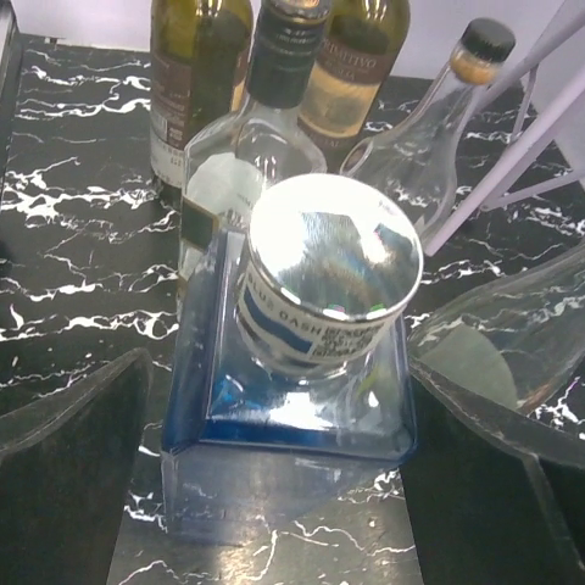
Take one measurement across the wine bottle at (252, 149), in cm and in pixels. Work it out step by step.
Real size ≈ 7.4 cm
Edges: (187, 146), (322, 153)
Size in the image = √((322 - 187)² + (153 - 146)²) = 135 px
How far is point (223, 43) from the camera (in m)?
0.329
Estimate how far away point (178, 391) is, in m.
0.111
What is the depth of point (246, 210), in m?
0.260
